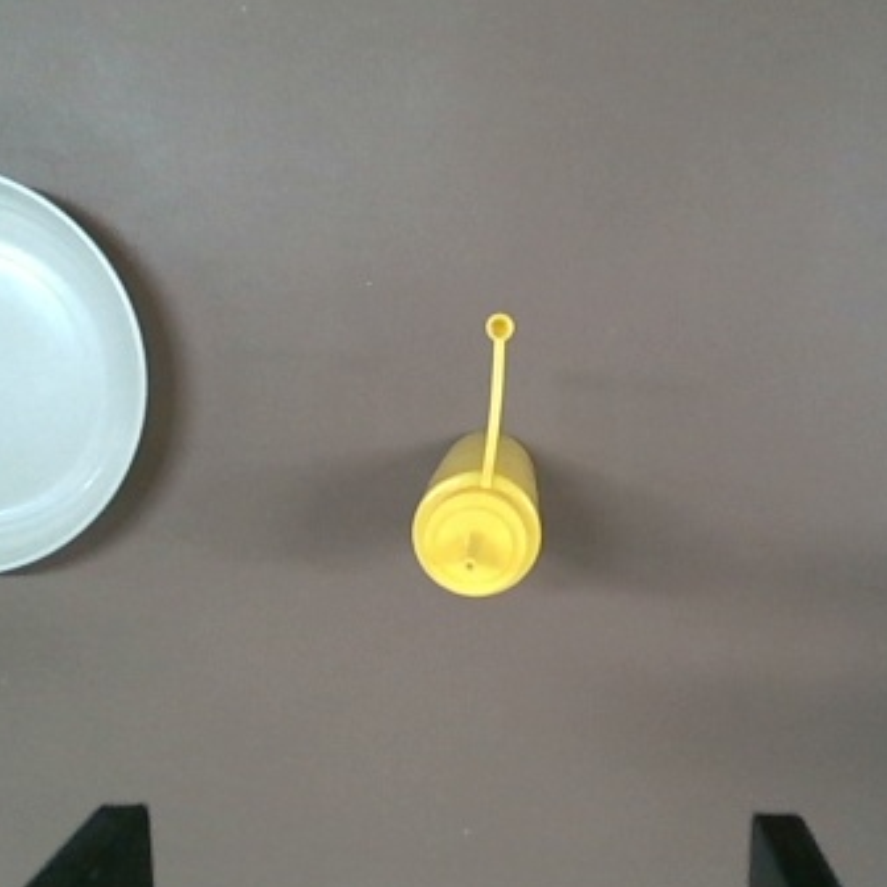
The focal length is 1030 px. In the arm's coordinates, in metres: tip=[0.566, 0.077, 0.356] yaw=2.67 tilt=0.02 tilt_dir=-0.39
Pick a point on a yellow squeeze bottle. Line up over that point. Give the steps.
Yellow squeeze bottle: at (476, 518)
Going straight down, the gripper lands at: (500, 562)
Gap right in the image: about -0.009 m
Gap up in the image: about 0.017 m
Image right, in the arm's axes = (cos(yaw), sin(yaw)) = (cos(2.67), sin(2.67)) = (-0.891, 0.454)
Image up, in the arm's axes = (-sin(yaw), cos(yaw)) = (-0.454, -0.891)
Move = gap right * image right + gap up * image up = -0.009 * (-0.891, 0.454) + 0.017 * (-0.454, -0.891) = (0.000, -0.019) m
New position = tip + move = (0.566, 0.077) + (0.000, -0.019) = (0.566, 0.058) m
Distance to move = sqrt(0.000^2 + (-0.019)^2) = 0.019 m
Lined up to begin with (within 0.02 m)? 0.019 < 0.02, so yes
